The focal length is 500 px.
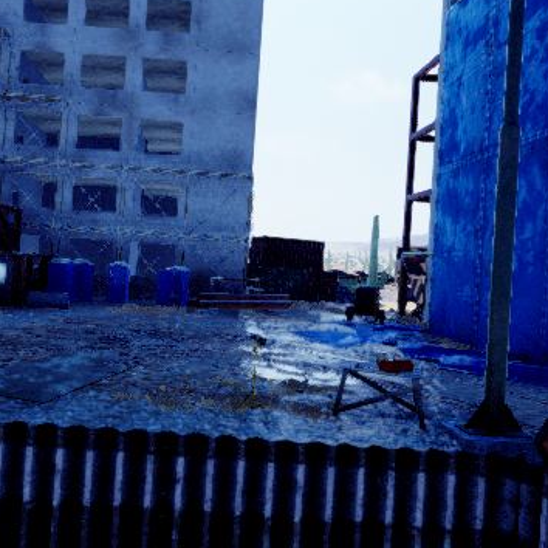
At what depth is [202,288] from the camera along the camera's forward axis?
31.7 m

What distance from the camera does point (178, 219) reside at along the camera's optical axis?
31.4m

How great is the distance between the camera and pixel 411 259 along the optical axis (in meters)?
32.9

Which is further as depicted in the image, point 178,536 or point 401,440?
point 401,440

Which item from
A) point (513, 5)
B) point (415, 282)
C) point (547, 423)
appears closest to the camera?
point (547, 423)

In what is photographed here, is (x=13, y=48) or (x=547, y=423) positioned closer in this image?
(x=547, y=423)

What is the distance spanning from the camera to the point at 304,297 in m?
39.7

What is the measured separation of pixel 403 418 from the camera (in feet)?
34.9

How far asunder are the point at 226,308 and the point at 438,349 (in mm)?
12269

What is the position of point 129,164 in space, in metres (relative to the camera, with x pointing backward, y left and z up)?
(-30.73, 9.48, 7.08)

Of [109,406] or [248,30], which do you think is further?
[248,30]

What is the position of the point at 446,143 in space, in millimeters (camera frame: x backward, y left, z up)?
(-25134, -8026, 6334)

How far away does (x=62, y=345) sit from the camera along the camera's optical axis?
14.6 m

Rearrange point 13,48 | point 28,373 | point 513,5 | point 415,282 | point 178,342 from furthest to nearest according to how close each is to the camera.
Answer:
point 415,282 > point 13,48 > point 178,342 > point 28,373 > point 513,5

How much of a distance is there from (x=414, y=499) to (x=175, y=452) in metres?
4.04

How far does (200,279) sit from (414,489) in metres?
24.2

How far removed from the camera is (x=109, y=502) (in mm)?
8104

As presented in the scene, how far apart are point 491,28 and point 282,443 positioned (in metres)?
20.6

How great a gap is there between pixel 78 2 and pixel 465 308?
2902 cm

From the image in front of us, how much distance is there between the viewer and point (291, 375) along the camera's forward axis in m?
13.6

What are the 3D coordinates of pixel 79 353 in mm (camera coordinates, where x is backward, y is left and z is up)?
(-13764, 5679, -2315)

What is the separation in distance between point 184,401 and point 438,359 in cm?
1001

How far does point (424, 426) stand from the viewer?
398 inches
